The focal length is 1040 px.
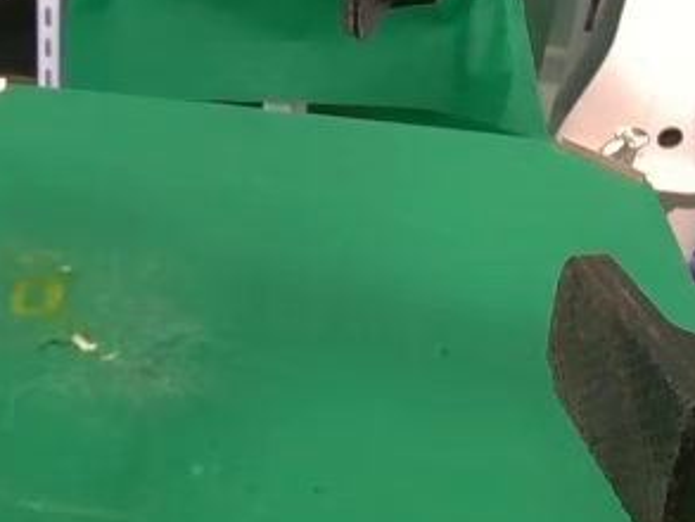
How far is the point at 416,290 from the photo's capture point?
68.1 centimetres

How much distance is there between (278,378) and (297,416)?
0.029 m

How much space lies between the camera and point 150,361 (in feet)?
1.923

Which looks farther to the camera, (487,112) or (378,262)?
(487,112)

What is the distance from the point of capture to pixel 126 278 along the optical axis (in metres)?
0.642

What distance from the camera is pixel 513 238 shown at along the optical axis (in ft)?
2.460

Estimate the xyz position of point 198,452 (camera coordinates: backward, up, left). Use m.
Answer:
(-0.540, -0.100, 0.079)

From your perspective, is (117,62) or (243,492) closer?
(243,492)

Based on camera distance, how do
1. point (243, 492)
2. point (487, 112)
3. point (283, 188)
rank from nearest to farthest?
point (243, 492) < point (283, 188) < point (487, 112)

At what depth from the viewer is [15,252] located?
0.642m

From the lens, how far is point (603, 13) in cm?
180.2

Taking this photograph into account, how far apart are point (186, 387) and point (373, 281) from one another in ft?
0.528

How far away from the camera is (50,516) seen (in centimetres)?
48.8

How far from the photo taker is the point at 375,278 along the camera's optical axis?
0.686 meters

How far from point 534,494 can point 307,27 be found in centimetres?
87.3

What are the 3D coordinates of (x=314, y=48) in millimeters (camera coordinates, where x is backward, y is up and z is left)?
(-1334, 273, 46)

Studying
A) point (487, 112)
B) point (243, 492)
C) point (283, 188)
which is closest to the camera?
point (243, 492)

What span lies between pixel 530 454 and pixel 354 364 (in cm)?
10.7

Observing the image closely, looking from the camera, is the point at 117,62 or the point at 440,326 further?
the point at 117,62

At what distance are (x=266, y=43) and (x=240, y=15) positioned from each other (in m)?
0.052

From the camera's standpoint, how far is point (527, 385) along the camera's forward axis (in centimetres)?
62.8

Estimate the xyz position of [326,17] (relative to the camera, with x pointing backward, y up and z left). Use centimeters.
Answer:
(-130.8, 30.6, 3.0)

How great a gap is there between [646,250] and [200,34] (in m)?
0.730
